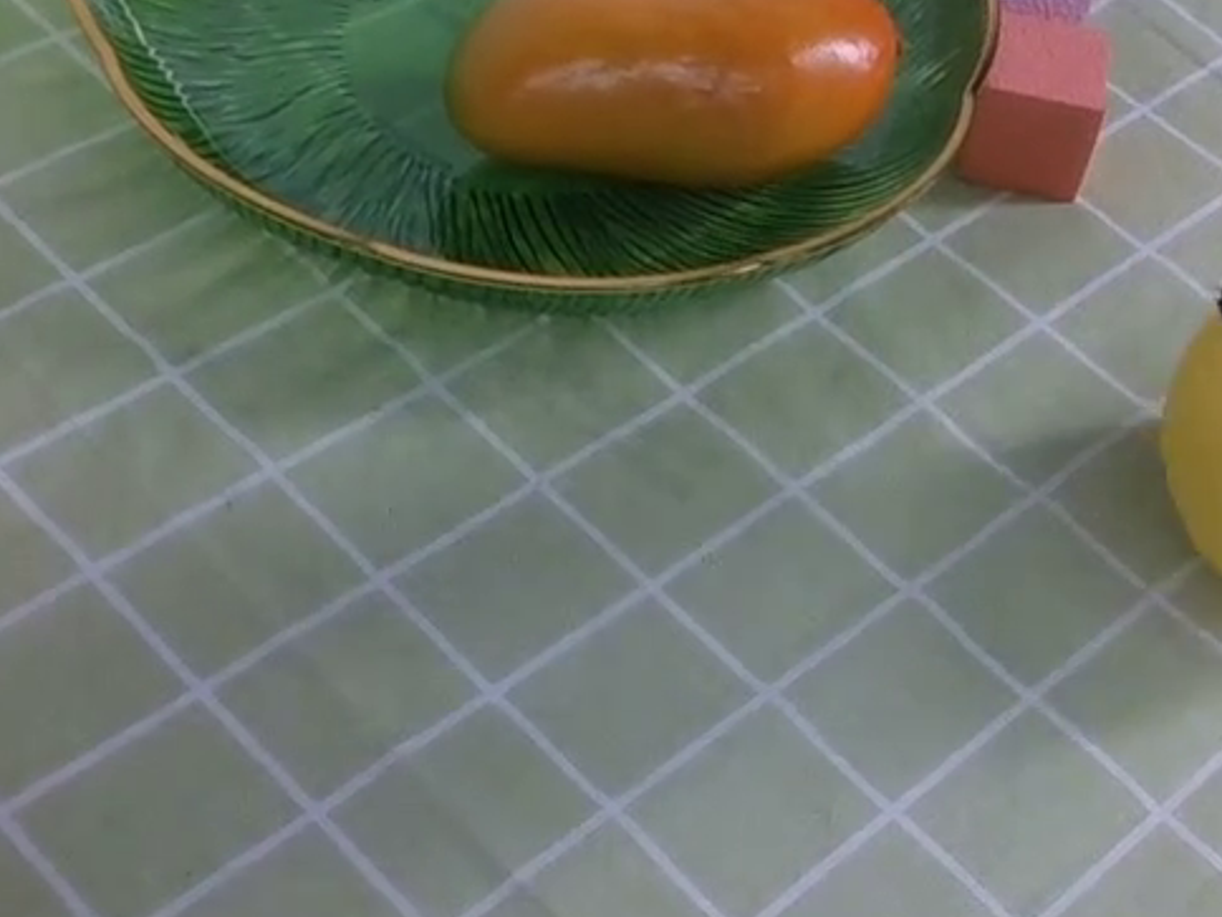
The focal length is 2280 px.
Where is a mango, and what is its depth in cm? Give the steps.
Pixel: (657, 66)
Opposite edges: (453, 69), (897, 69)
Apparent span = 897 − 453 = 444 px
True span ≈ 11.4 cm
Depth = focal length × true span ÷ apparent span = 2280 × 11.4 ÷ 444 = 58.5 cm
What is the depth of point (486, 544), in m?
0.55
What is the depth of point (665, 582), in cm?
55.2
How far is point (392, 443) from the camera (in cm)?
56.3
